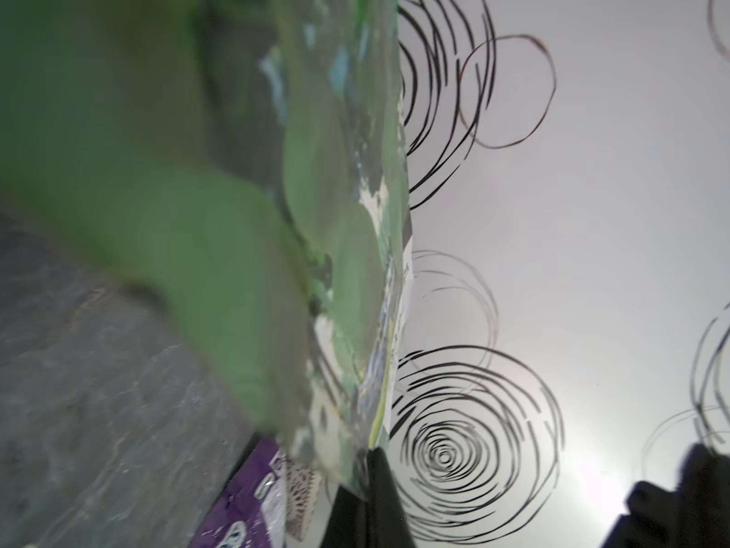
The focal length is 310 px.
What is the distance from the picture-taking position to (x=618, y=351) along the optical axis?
415 millimetres

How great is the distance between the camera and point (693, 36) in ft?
1.160

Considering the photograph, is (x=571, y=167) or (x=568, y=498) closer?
(x=571, y=167)

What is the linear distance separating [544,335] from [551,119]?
0.855 ft

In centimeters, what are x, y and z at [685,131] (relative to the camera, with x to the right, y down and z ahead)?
(38.4, -15.9, 36.9)

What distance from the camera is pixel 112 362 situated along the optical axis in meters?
0.120

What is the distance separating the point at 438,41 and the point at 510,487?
59.0 centimetres

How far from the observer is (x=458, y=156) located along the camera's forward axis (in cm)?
39.5

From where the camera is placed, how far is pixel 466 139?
0.391 m

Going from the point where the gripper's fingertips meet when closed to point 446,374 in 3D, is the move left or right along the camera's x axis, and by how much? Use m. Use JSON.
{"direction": "right", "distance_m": 0.119}

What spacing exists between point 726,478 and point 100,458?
9.08 inches

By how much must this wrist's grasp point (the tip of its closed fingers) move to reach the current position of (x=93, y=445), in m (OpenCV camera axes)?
(-0.105, 0.011, 0.023)

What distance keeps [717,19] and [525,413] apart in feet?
1.624

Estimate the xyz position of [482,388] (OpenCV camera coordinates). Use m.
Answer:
(0.169, 0.155, 0.441)

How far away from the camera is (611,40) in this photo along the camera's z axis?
362 mm

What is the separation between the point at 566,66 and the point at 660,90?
11.2cm

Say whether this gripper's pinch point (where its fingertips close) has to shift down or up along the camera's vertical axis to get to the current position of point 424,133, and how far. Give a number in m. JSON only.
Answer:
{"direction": "up", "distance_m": 0.220}

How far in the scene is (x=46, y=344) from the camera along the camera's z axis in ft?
0.309

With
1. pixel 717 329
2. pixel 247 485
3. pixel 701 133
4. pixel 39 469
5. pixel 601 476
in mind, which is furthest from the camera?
pixel 601 476

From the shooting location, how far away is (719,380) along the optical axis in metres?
0.410

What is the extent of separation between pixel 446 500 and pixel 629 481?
0.265 meters

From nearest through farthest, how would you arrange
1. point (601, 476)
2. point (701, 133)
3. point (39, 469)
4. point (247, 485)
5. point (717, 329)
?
1. point (39, 469)
2. point (247, 485)
3. point (701, 133)
4. point (717, 329)
5. point (601, 476)

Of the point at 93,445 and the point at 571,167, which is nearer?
the point at 93,445

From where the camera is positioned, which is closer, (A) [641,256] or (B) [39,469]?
(B) [39,469]

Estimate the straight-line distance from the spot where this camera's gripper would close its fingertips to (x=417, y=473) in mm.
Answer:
455

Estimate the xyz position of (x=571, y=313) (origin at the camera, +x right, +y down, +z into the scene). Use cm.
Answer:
(27.9, 5.0, 41.3)

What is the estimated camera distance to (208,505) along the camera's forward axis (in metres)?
0.226
